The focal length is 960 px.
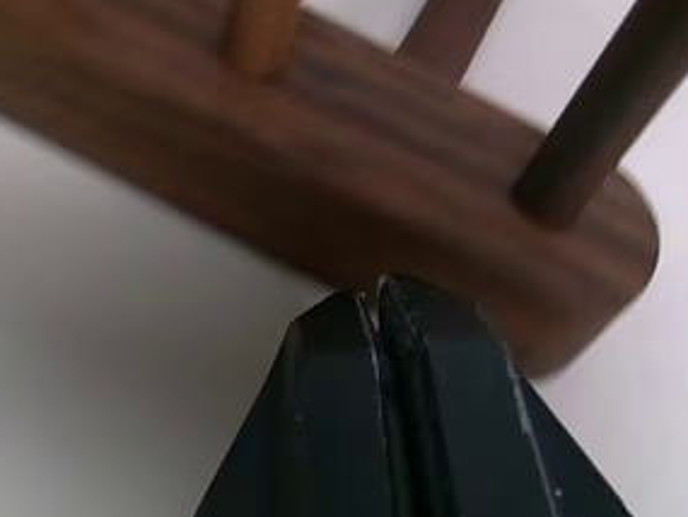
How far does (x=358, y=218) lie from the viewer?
0.355ft

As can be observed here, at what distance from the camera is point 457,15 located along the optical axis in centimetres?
14.1

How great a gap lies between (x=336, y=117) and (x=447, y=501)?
5.9 centimetres

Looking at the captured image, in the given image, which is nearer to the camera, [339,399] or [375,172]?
[339,399]

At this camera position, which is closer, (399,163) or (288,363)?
(288,363)

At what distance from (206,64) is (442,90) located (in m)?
0.029

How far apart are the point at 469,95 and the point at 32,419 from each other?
0.064m

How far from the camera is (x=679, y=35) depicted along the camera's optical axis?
0.290 ft

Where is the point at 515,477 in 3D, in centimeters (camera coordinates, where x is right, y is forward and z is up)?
(1.1, 6.4, -1.5)

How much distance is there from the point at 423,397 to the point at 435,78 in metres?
0.060

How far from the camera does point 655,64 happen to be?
0.091 meters

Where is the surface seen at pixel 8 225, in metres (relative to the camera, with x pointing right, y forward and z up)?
(-0.041, 0.113, 0.004)

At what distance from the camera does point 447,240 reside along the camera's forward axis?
0.106 m

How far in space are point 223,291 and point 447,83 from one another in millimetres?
38

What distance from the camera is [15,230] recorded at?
0.113m

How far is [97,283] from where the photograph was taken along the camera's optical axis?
111mm

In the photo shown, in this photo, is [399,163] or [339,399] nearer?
[339,399]

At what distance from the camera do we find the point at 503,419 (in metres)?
0.068

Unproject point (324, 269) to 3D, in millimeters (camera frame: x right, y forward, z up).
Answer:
(-2, 115, -1)

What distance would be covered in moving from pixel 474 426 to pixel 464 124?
56 millimetres

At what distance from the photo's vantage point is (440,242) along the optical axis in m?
0.106
